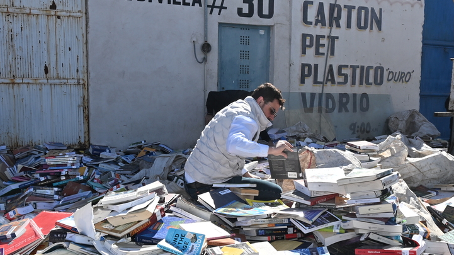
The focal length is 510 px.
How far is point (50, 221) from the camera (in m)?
3.938
